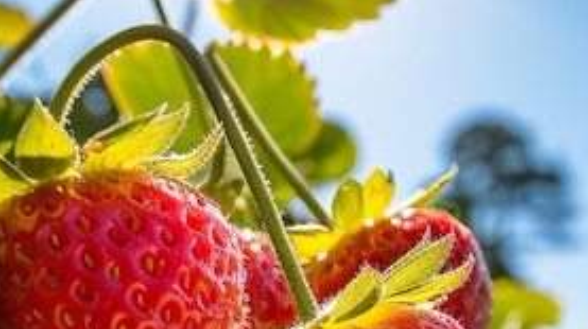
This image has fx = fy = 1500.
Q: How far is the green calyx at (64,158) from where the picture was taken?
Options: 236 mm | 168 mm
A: 168 mm
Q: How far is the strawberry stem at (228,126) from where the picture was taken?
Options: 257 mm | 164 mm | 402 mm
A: 164 mm
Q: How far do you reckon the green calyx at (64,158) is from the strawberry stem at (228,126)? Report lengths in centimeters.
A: 1.9 cm.
